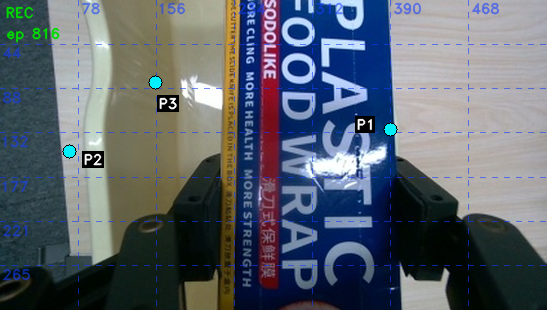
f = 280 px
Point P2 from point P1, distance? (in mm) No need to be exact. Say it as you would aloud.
three hundred seven millimetres

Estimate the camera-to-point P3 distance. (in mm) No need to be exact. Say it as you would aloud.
two hundred twenty-seven millimetres

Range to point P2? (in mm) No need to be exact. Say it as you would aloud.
two hundred seventy-eight millimetres

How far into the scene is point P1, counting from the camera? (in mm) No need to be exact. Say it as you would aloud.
ninety-one millimetres

